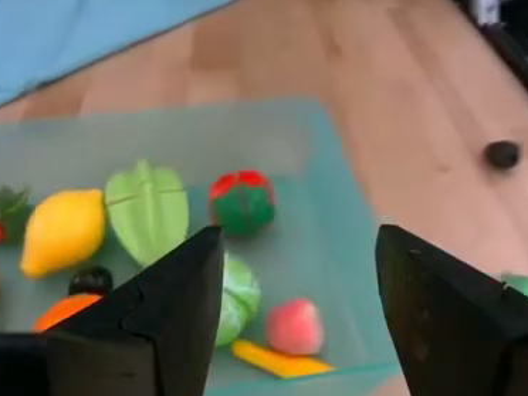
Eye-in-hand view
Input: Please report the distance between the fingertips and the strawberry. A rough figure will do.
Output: approx. 241 millimeters
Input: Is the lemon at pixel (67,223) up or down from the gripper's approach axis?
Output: down
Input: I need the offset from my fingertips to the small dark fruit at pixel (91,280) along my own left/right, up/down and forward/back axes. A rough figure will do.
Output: left 102 millimeters; down 90 millimeters; forward 123 millimeters
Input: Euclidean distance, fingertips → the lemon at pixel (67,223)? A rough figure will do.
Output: approx. 199 millimeters
